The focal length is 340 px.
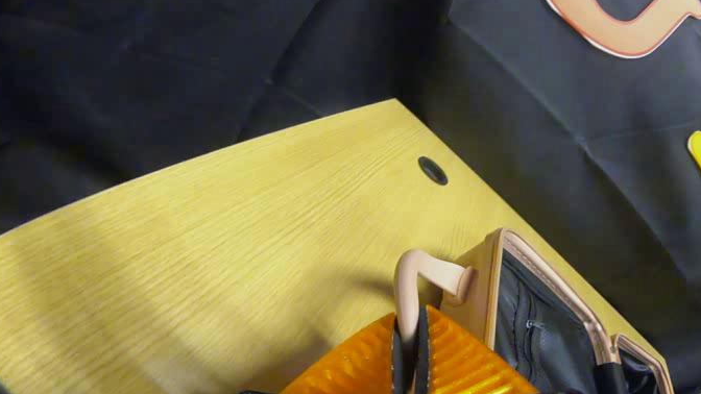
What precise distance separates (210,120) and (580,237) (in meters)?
0.717

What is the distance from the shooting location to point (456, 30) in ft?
1.414

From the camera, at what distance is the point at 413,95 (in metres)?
0.514

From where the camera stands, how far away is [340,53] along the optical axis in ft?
1.700

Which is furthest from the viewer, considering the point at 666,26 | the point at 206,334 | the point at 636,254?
the point at 636,254

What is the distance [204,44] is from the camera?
427mm

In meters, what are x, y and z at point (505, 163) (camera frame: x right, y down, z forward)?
(0.251, -0.061, 0.493)

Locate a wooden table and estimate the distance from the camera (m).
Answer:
(190,232), 0.170 m

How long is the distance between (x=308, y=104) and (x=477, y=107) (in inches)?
12.01

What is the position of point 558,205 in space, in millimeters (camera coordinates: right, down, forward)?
(347, 23, 478)

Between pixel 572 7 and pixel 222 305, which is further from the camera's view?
pixel 572 7

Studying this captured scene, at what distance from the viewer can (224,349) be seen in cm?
13.9

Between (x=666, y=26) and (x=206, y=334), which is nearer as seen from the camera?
(x=206, y=334)

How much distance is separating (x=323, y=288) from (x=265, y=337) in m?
0.056

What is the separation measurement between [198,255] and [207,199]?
43mm

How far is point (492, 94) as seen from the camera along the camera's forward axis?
45.5 centimetres

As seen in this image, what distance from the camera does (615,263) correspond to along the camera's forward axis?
1.513 ft

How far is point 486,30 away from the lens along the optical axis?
1.351ft
